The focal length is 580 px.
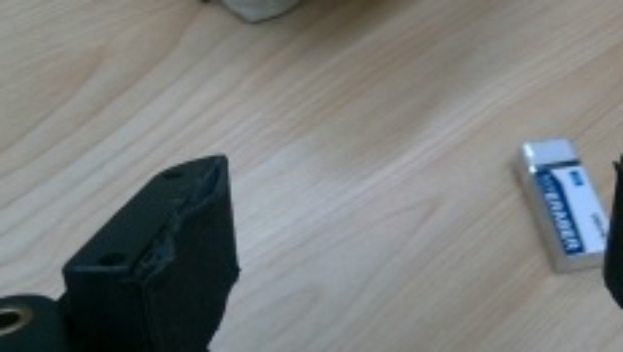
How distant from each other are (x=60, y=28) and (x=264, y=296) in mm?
142

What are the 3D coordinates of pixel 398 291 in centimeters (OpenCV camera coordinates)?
(2.6, 3.4, 16.9)

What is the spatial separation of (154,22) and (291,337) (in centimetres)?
14.2

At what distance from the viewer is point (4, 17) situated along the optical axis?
0.25 metres

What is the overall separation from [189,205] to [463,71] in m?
0.15

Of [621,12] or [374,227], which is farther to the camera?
[621,12]

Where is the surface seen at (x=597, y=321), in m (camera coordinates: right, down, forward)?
(0.083, 0.042, 0.159)

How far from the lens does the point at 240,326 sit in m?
0.17

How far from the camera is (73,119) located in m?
0.21

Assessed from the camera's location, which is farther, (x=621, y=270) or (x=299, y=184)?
(x=299, y=184)

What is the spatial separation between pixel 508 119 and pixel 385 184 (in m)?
0.05

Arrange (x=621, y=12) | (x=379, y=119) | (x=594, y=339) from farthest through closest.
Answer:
(x=621, y=12) → (x=379, y=119) → (x=594, y=339)

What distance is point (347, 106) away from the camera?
211 millimetres

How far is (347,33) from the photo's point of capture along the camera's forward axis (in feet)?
0.77

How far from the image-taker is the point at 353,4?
24.3cm

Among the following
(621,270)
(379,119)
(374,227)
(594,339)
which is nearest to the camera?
(621,270)

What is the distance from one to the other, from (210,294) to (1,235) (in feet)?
0.41

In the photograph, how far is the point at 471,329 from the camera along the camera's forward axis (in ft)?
0.53

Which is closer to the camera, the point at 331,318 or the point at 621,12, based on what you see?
the point at 331,318

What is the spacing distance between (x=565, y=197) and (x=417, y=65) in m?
0.08

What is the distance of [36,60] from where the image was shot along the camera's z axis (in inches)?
9.09

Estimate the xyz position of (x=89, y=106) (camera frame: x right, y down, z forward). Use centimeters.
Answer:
(-7.7, -2.4, 21.7)

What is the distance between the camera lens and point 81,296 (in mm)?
74
